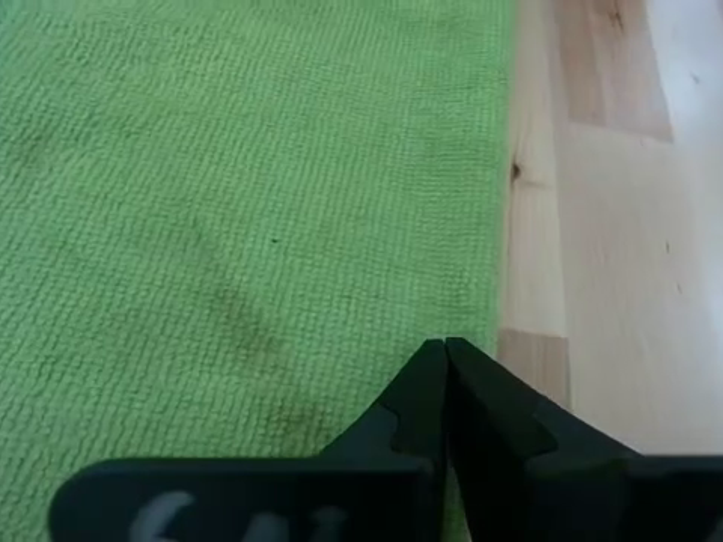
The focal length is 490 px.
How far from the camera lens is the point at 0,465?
0.086m

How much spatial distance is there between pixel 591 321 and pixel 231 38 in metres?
0.120

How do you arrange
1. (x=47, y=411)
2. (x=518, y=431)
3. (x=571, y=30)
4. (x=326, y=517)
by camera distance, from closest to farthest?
1. (x=326, y=517)
2. (x=518, y=431)
3. (x=47, y=411)
4. (x=571, y=30)

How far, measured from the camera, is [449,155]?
0.423ft

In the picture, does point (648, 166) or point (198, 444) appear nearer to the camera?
point (198, 444)

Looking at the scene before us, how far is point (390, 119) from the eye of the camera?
0.131m

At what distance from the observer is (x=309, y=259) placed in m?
0.110

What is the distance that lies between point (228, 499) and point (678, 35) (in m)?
0.217

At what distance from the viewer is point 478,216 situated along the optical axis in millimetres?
122

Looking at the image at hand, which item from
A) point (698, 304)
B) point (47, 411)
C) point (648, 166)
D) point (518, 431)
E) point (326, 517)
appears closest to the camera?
point (326, 517)

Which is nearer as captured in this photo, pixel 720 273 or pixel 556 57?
pixel 720 273

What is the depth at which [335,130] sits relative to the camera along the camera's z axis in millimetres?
127

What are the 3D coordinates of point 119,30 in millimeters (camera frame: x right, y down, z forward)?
(-61, -61, 128)

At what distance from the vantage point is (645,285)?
124 mm

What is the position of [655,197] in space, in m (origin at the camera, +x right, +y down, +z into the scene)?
(0.088, -0.022, 0.140)

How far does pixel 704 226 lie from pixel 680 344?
44 mm

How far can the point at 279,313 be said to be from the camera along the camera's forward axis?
4.10 inches

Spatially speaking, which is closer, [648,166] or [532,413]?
[532,413]

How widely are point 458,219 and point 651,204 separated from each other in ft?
0.212

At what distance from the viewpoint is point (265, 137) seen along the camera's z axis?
0.122 m

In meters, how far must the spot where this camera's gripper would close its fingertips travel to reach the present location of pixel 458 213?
0.038

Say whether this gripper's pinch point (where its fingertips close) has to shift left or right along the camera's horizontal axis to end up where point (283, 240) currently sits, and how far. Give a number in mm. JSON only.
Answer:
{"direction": "left", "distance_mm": 35}

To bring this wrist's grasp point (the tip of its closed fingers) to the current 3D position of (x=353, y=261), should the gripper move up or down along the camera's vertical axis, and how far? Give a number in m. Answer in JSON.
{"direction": "up", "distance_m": 0.022}

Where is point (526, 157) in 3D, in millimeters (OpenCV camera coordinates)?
(48, -33, 138)

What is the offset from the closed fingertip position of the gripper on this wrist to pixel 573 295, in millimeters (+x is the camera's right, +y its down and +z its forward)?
(36, -14, 11)

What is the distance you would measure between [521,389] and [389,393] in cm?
2.1
